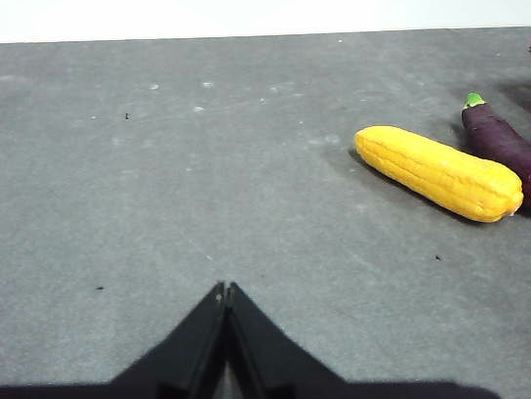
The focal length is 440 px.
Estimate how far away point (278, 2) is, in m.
0.660
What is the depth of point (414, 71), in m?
0.560
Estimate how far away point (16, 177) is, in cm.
37.0
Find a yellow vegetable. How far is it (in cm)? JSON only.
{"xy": [477, 188], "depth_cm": 30.3}
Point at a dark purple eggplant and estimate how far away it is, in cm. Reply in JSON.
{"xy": [495, 141], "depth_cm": 35.6}
